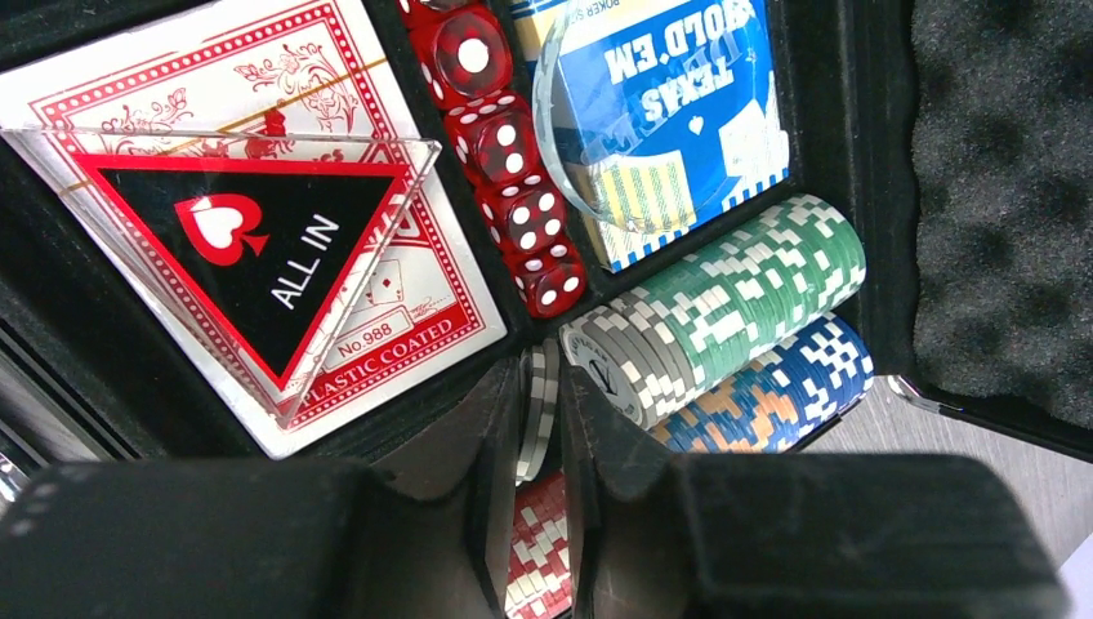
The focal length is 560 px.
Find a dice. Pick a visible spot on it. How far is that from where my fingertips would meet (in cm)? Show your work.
Where the fingertips would meet: pixel (534, 379), depth ≈ 14.9 cm
Dice: pixel (460, 48), depth ≈ 11.8 cm
Ahead = object depth - fingertip depth = 11.8 - 14.9 = -3.1 cm
Right of the fingertips ≈ -1.5 cm
Down from the fingertips ≈ -7.4 cm
Distance = √(ahead² + right² + down²) = √((-3.1)² + (-1.5)² + (-7.4)²) = 8.2 cm
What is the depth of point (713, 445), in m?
0.171
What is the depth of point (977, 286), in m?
0.176
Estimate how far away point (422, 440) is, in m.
0.092
